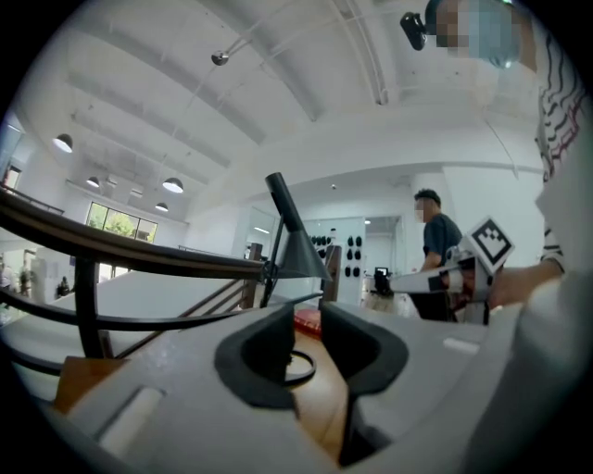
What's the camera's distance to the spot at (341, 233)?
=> ~3.65 metres
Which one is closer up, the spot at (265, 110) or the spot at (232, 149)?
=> the spot at (265, 110)
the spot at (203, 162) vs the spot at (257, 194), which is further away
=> the spot at (203, 162)
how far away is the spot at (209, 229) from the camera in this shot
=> ~3.99 metres
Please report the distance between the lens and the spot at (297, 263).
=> ~0.32 metres
